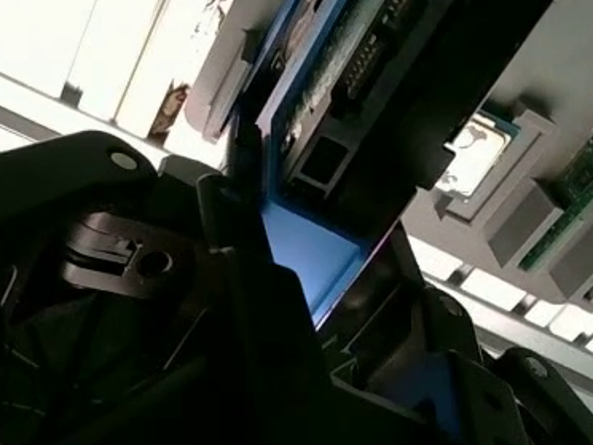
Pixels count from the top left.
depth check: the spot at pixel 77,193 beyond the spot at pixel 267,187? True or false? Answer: false
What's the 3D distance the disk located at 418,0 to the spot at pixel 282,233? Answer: 47 mm
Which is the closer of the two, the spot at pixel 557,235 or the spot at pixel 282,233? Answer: the spot at pixel 282,233
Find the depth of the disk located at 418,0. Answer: 103 mm
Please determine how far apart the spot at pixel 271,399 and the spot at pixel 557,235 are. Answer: 221 mm
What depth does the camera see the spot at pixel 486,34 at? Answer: 102 mm
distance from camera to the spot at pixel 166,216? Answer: 112 mm
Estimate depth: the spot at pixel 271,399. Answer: 73 mm
